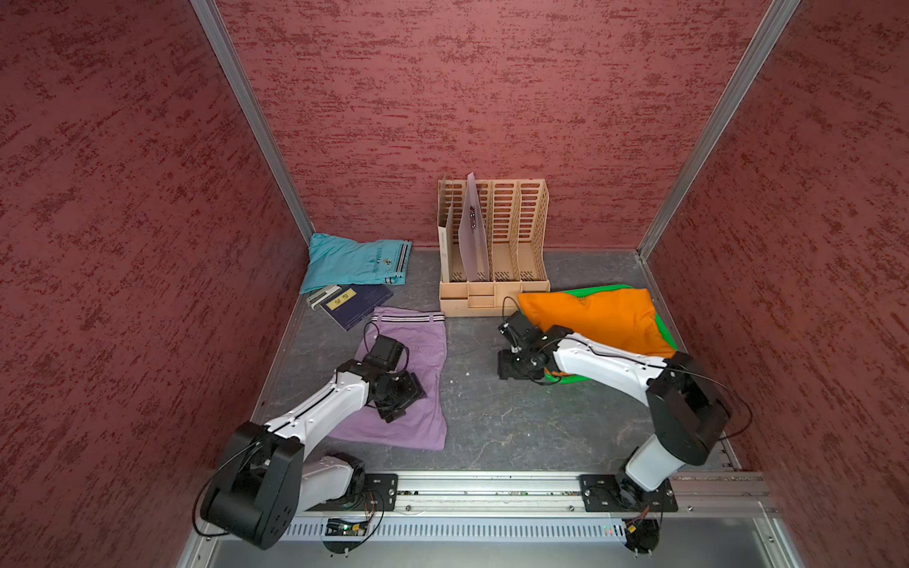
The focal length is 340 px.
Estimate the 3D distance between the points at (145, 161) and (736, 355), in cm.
132.0
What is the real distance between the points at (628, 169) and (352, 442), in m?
1.06
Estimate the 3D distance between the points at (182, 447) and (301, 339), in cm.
37.3
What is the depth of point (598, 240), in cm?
124.1
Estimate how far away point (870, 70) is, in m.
0.57
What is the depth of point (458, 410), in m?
0.88
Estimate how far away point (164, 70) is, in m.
0.64
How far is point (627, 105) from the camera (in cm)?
87.4
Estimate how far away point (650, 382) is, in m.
0.48
